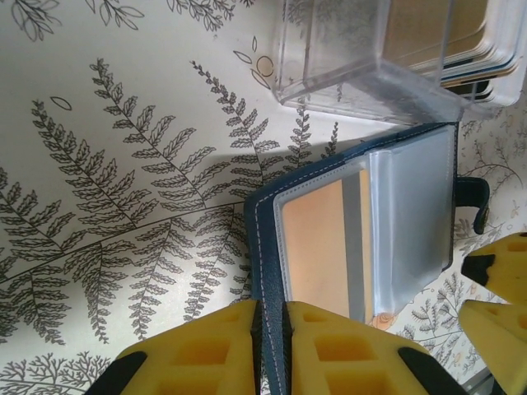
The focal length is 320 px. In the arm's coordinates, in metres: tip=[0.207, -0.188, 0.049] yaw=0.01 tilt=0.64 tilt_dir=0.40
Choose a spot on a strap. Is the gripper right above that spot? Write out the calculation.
Strap: pixel (473, 191)
Going straight down, the gripper lands at: (215, 268)
Gap right in the image: about 0.171 m
Gap up in the image: about 0.011 m
Image right, in the arm's axes = (cos(yaw), sin(yaw)) = (cos(0.01), sin(0.01)) = (1.000, 0.010)
Image up, in the arm's axes = (-sin(yaw), cos(yaw)) = (-0.010, 1.000)
Move = gap right * image right + gap up * image up = 0.171 * (1.000, 0.010) + 0.011 * (-0.010, 1.000) = (0.171, 0.013) m
Target = tip + move = (0.207, -0.188) + (0.171, 0.013) = (0.378, -0.175) m
Distance to move = sqrt(0.171^2 + 0.013^2) = 0.171 m
Lined up (within 0.02 m)? 0.171 >= 0.02, so no
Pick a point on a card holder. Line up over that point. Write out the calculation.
Card holder: pixel (350, 232)
Going straight down, the gripper lands at: (215, 268)
Gap right in the image: about 0.062 m
Gap up in the image: about 0.006 m
Image right, in the arm's axes = (cos(yaw), sin(yaw)) = (cos(0.01), sin(0.01)) = (1.000, 0.010)
Image up, in the arm's axes = (-sin(yaw), cos(yaw)) = (-0.010, 1.000)
Move = gap right * image right + gap up * image up = 0.062 * (1.000, 0.010) + 0.006 * (-0.010, 1.000) = (0.062, 0.007) m
Target = tip + move = (0.207, -0.188) + (0.062, 0.007) = (0.269, -0.181) m
Distance to move = sqrt(0.062^2 + 0.007^2) = 0.062 m
Lined up to begin with (within 0.02 m)? 0.062 >= 0.02, so no
